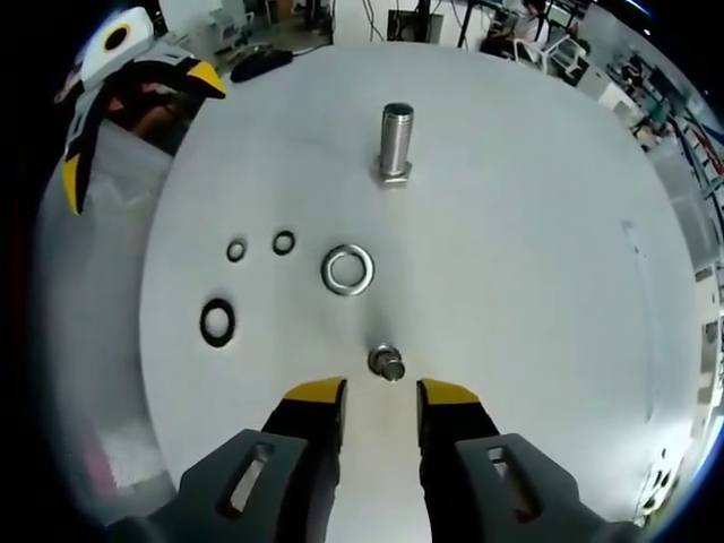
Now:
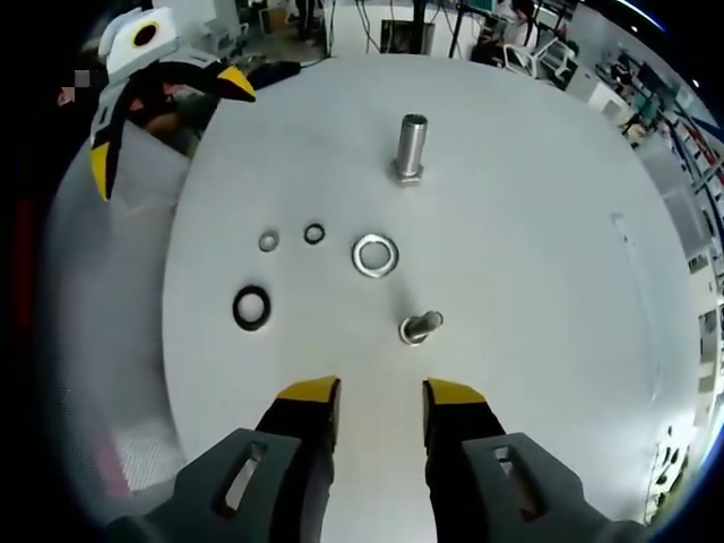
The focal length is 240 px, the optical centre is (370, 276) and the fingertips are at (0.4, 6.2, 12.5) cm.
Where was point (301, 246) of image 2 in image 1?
[269, 257]
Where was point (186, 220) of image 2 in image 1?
[162, 225]
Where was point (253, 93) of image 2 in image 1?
[226, 89]
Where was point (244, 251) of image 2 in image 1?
[213, 261]
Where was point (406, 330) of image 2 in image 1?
[375, 358]
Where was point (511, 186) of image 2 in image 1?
[514, 188]
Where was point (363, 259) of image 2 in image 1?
[334, 274]
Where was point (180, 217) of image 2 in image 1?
[157, 222]
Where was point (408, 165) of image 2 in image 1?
[393, 163]
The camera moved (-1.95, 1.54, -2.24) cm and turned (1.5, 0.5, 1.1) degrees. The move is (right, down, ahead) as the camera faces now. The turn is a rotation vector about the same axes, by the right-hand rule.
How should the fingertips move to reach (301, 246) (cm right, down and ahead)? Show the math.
Same point in image 1: (269, 257)
Lens distortion: too large to triangulate
Estimated depth ≈ 18.4 cm
Right of the camera ≈ -5.5 cm
Down from the camera ≈ -2.3 cm
From the fingertips = (right, down, depth) - fingertips = (-5.5, -2.3, 18.4) - (0.4, 6.2, 12.5) = (-5.9, -8.5, 5.9) cm
Would closing now pinch that exact spot? no
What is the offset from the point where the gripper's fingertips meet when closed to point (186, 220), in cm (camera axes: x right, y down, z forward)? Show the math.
Same point in image 1: (162, 225)
Lens distortion: too large to triangulate
Estimated depth ≈ 19.7 cm
Right of the camera ≈ -19.8 cm
Down from the camera ≈ -6.1 cm
From the fingertips = (right, down, depth) - fingertips = (-19.8, -6.1, 19.7) - (0.4, 6.2, 12.5) = (-20.2, -12.3, 7.2) cm
Would closing now pinch that exact spot? no
